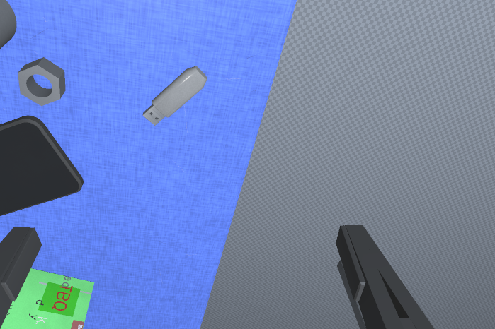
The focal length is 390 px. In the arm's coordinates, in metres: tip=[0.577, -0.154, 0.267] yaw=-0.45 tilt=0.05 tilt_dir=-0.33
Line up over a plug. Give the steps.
Plug: pixel (175, 94)
Where the gripper would land: (191, 28)
Offset right in the picture ≈ -0.012 m
Offset up in the picture ≈ -0.041 m
Picture right, in the arm's axes = (cos(yaw), sin(yaw)) = (cos(-0.45), sin(-0.45)) = (0.900, -0.435)
Picture up, in the arm's axes = (-sin(yaw), cos(yaw)) = (0.435, 0.900)
Move = offset right × picture right + offset up × picture up = -0.012 × (0.900, -0.435) + (-0.041) × (0.435, 0.900) = (-0.029, -0.032) m
New position = tip + move = (0.577, -0.154) + (-0.029, -0.032) = (0.548, -0.186) m
Length of the move = √((-0.029)² + (-0.032)²) = 0.043 m
Lined up already (within 0.02 m)? 0.043 ≥ 0.02, so no
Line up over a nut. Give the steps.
Nut: pixel (34, 88)
Where the gripper would land: (191, 28)
Offset right in the picture ≈ -0.108 m
Offset up in the picture ≈ -0.034 m
Picture right, in the arm's axes = (cos(yaw), sin(yaw)) = (cos(-0.45), sin(-0.45)) = (0.900, -0.435)
Picture up, in the arm's axes = (-sin(yaw), cos(yaw)) = (0.435, 0.900)
Move = offset right × picture right + offset up × picture up = -0.108 × (0.900, -0.435) + (-0.034) × (0.435, 0.900) = (-0.112, 0.016) m
New position = tip + move = (0.577, -0.154) + (-0.112, 0.016) = (0.465, -0.138) m
Length of the move = √((-0.112)² + 0.016²) = 0.113 m
Lined up already (within 0.02 m)? 0.113 ≥ 0.02, so no
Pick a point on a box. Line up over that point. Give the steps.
Box: pixel (48, 307)
Where the gripper would land: (191, 28)
Offset right in the picture ≈ -0.146 m
Offset up in the picture ≈ -0.240 m
Picture right, in the arm's axes = (cos(yaw), sin(yaw)) = (cos(-0.45), sin(-0.45)) = (0.900, -0.435)
Picture up, in the arm's axes = (-sin(yaw), cos(yaw)) = (0.435, 0.900)
Move = offset right × picture right + offset up × picture up = -0.146 × (0.900, -0.435) + (-0.240) × (0.435, 0.900) = (-0.236, -0.152) m
New position = tip + move = (0.577, -0.154) + (-0.236, -0.152) = (0.341, -0.306) m
Length of the move = √((-0.236)² + (-0.152)²) = 0.281 m
Lined up already (within 0.02 m)? 0.281 ≥ 0.02, so no
